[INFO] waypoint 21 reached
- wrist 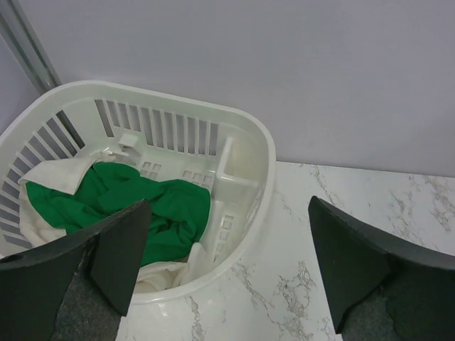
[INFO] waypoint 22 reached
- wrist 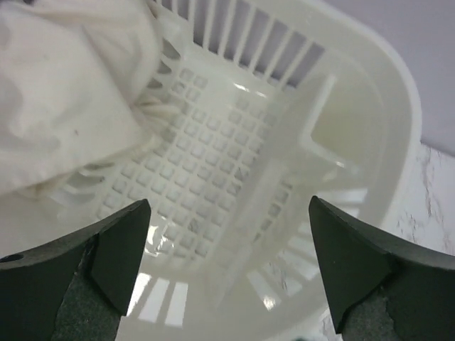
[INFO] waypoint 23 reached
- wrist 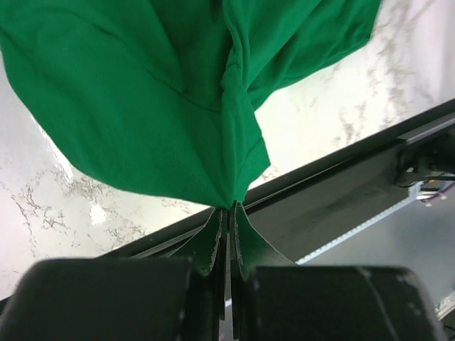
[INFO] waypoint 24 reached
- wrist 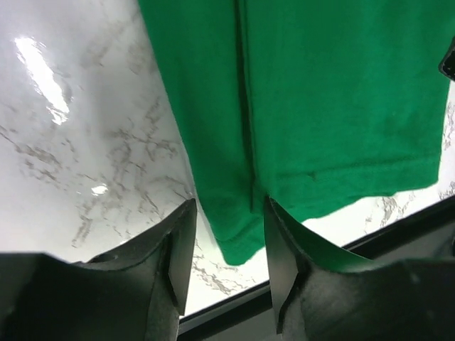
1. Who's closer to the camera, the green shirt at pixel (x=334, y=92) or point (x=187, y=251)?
point (x=187, y=251)
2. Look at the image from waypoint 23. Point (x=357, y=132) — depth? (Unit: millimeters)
399 mm
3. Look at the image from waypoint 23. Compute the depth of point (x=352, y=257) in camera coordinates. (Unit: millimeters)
485 mm
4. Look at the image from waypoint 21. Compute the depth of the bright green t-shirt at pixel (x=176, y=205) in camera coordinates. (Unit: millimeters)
446 mm
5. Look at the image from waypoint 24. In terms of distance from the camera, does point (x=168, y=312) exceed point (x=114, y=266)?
yes
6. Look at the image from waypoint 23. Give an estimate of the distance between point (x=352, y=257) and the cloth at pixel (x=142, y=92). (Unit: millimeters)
441 mm
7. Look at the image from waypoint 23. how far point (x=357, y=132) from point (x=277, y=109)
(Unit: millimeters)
147 mm
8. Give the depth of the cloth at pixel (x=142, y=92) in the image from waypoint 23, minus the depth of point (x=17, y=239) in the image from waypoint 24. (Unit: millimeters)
95 mm
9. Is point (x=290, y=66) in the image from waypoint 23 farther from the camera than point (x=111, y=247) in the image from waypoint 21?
yes
